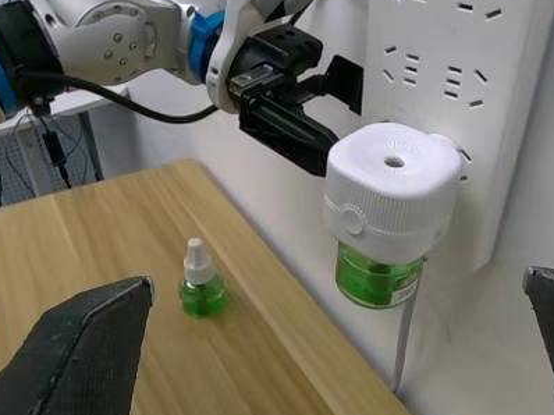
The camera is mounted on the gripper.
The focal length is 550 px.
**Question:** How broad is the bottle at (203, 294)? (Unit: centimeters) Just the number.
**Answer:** 3.5

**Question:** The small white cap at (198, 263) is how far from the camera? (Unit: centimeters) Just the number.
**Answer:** 49.2

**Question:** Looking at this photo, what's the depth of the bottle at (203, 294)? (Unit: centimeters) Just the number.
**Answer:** 51.1

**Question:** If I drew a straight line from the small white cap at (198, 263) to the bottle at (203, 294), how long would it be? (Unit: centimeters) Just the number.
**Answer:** 3.5

